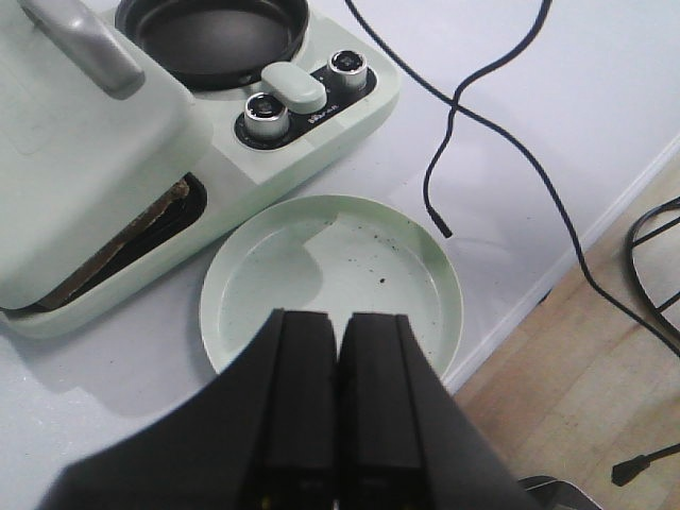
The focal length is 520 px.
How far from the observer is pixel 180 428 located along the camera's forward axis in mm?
72

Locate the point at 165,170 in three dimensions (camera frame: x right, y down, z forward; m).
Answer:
(-0.103, -0.036, 0.306)

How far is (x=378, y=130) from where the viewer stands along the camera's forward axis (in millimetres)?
492

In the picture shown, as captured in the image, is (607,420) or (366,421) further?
(607,420)

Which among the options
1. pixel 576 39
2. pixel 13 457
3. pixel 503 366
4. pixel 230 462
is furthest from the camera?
pixel 503 366

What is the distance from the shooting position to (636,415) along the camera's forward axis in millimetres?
1121

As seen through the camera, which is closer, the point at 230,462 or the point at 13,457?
the point at 230,462

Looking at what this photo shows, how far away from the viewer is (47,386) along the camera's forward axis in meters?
0.346

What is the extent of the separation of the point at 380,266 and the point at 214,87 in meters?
0.198

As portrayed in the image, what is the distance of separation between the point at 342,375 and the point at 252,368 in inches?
0.82

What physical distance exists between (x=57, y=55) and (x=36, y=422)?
0.764ft

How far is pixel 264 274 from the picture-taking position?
39.3cm

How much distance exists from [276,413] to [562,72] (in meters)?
0.558

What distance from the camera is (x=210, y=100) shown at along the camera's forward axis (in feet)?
1.387

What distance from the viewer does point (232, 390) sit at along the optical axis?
0.082m

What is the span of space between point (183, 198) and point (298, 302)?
0.110 meters

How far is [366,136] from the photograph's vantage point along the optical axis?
1.449ft

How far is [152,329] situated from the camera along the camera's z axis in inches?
14.58

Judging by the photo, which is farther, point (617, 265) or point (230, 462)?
point (617, 265)

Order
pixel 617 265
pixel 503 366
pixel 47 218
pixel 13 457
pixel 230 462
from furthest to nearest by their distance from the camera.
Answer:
pixel 617 265 → pixel 503 366 → pixel 13 457 → pixel 47 218 → pixel 230 462

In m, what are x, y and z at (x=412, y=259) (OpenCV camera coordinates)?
(0.056, 0.022, 0.407)

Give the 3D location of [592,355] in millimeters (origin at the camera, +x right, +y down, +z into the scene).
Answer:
(571, 282, 1194)

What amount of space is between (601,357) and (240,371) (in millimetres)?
1290
